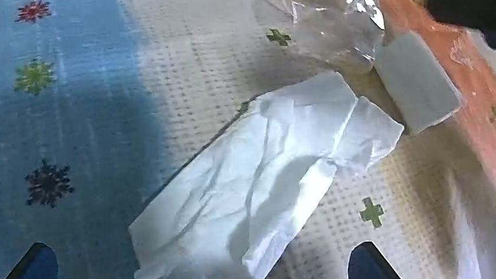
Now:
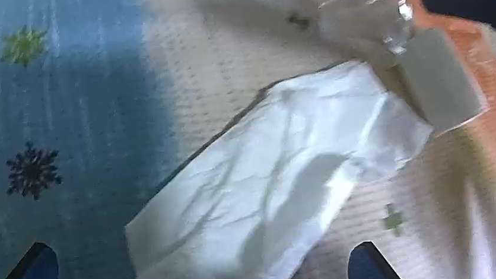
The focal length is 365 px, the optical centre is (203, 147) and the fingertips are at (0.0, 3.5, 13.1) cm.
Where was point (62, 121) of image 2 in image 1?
[72, 140]
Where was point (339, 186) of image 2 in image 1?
[314, 182]
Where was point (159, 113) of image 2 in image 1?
[155, 129]
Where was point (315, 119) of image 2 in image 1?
[291, 125]
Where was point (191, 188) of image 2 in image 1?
[184, 191]
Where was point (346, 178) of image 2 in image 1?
[323, 175]
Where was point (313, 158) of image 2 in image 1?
[291, 160]
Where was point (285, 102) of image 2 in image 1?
[264, 112]
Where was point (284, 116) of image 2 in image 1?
[264, 124]
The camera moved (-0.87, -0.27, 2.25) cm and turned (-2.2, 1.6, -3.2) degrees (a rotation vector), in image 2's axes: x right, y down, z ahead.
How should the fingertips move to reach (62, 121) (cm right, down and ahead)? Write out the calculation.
Match in image 1: (72, 140)
Lens distortion: small
With the camera's turn undone = (72, 140) rotated by (2.2, -1.6, 3.2) degrees = (61, 118)
Shift in y = 118 − 121 = -3 px, too small to triangulate
Depth by eye ≈ 13.8 cm
Right of the camera ≈ -5.6 cm
Down from the camera ≈ -1.1 cm
Offset = (right, down, depth) − fingertips = (-5.6, -1.1, 13.8) − (0.0, 3.5, 13.1) = (-5.6, -4.6, 0.7) cm
Between the fingers? no
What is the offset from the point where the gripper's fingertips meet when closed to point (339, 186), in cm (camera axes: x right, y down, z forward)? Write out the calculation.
Match in image 1: (314, 182)
Lens distortion: small
With the camera's turn undone = (314, 182) rotated by (2.2, -1.6, 3.2) degrees = (301, 173)
Shift in x = 301 − 339 = -38 px
Pixels from centre = 301 − 203 = 98 px
Depth = (focal length × move right − pixels from centre × move ahead) ÷ shift = (365 × (-0.87) − 98 × 2.25) ÷ (-38) = (-317.55 − 220.5) ÷ (-38) = -538.05 ÷ (-38) = 14.2 cm
Right of the camera ≈ 5.6 cm
Down from the camera ≈ 1.6 cm
Offset = (right, down, depth) − fingertips = (5.6, 1.6, 14.2) − (0.0, 3.5, 13.1) = (5.6, -1.9, 1.1) cm
Between the fingers? no
